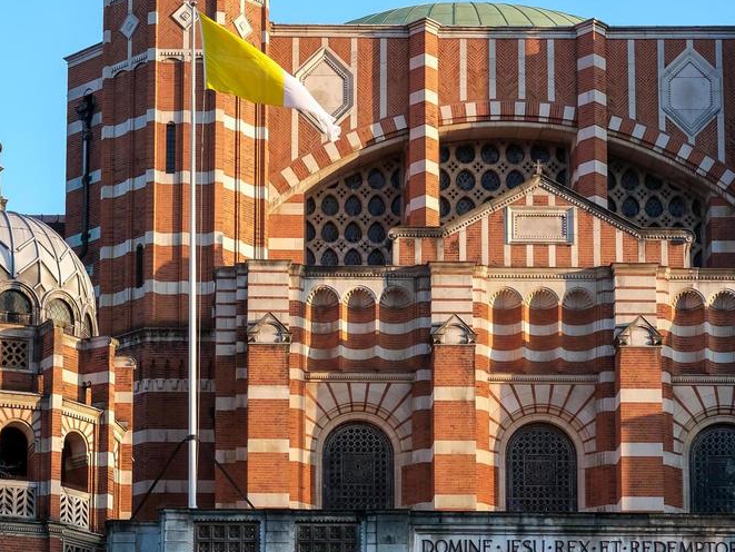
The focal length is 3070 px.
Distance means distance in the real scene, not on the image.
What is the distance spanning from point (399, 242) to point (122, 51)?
305 inches

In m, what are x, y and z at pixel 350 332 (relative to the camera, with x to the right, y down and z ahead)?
(-0.33, 1.11, 61.05)

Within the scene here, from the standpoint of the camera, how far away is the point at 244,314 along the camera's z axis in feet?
201

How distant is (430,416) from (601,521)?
5717 millimetres

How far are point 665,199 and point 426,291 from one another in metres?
8.34

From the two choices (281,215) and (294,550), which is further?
(281,215)

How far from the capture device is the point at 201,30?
204 ft

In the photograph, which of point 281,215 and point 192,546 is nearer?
point 192,546

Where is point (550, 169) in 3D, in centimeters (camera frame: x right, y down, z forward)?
(400, -232, 6700)

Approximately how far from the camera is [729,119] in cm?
6612

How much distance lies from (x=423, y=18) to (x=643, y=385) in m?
12.1

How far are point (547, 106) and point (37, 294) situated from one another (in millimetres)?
13225

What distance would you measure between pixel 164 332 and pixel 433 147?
7.60 metres

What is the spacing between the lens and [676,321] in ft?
201

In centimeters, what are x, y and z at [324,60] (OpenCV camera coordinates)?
(-94, -465, 6666)

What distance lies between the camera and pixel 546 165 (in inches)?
2640

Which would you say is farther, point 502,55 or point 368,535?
point 502,55

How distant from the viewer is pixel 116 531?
5669 cm

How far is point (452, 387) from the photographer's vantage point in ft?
196

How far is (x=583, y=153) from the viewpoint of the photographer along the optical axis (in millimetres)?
65728

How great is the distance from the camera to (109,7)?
216 feet
